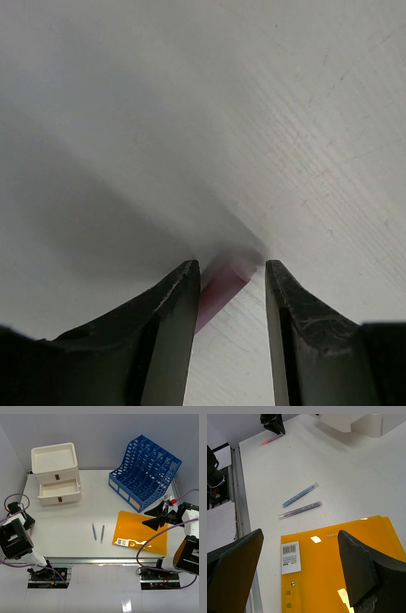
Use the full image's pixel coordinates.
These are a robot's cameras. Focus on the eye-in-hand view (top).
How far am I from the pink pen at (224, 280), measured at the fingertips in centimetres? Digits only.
0.7
